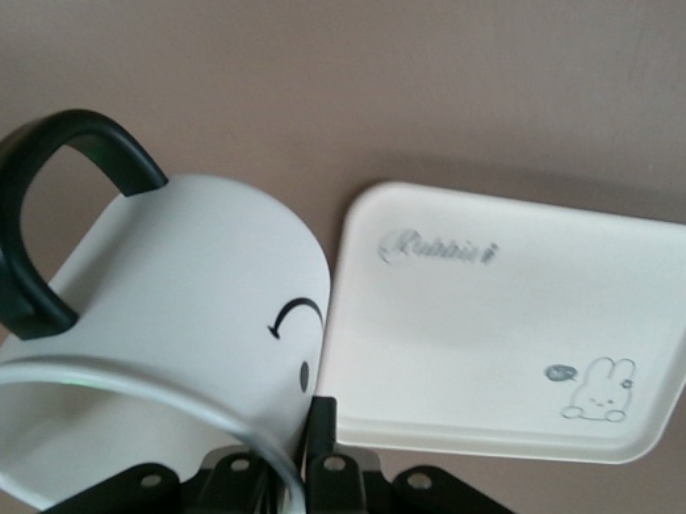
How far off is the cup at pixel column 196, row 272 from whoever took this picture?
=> 12.6 cm from the camera.
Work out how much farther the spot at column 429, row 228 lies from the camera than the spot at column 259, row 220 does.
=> 21.5 cm farther.
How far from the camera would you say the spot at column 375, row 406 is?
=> Looks like 41.7 cm.
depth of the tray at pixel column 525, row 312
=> 40.1 cm from the camera.
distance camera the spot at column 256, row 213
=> Estimated at 15.3 cm.
